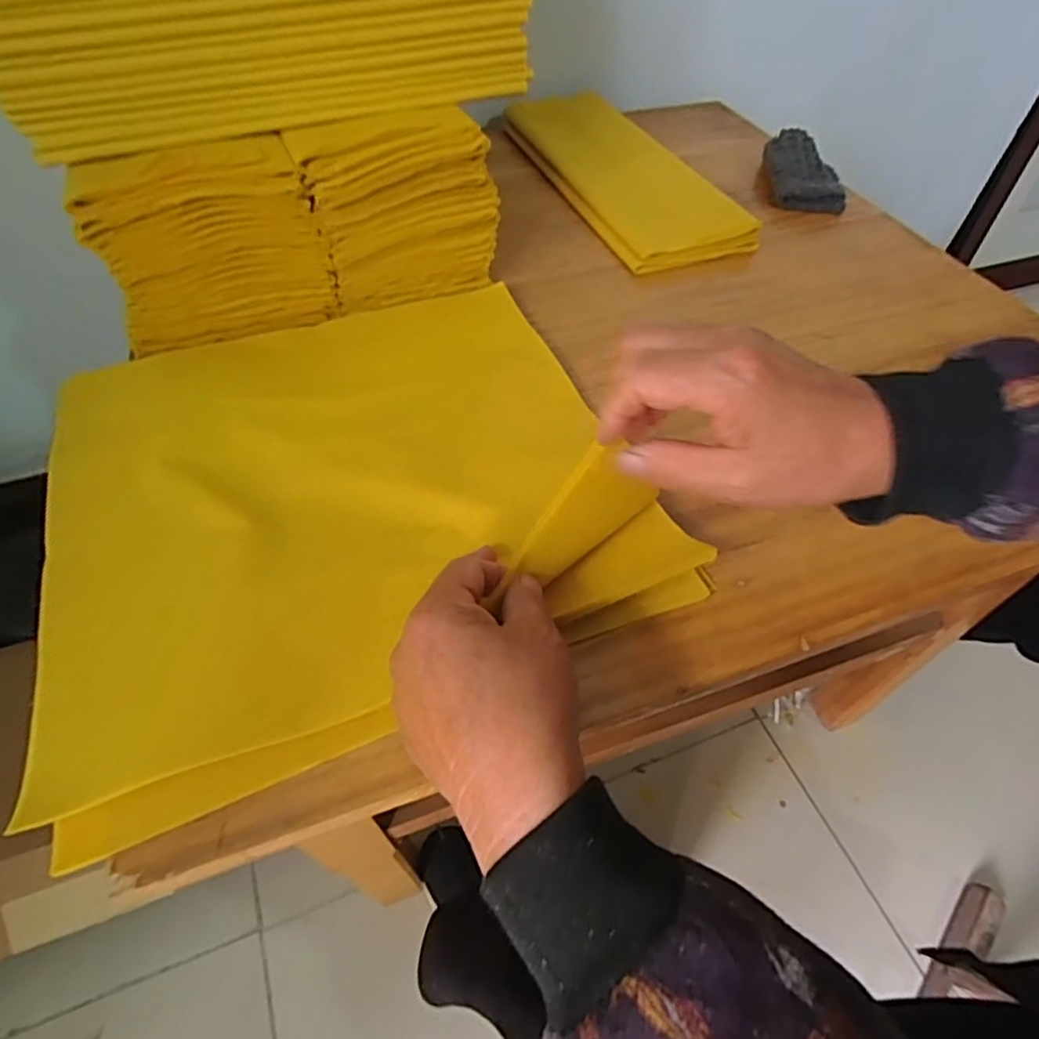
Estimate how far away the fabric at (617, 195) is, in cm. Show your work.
Edges: (514, 102), (716, 260)
Physical size: about 24.9 cm
Apparent size = sqrt((716 - 514)^2 + (260 - 102)^2) = 256 px
Focal length: about 620 px
Distance from the camera = focal length * physical size / apparent size = 620 * 24.9 / 256 = 60.3 cm
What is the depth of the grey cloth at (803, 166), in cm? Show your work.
Edges: (801, 128), (801, 212)
Physical size: about 8.2 cm
Apparent size = 212 - 128 = 84 px
Distance from the camera = focal length * physical size / apparent size = 620 * 8.2 / 84 = 60.5 cm
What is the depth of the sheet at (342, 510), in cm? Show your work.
Edges: (9, 829), (684, 531)
Physical size: about 41.3 cm
Apparent size = sqrt((684 - 9)^2 + (829 - 531)^2) = 738 px
Distance from the camera = focal length * physical size / apparent size = 620 * 41.3 / 738 = 34.7 cm
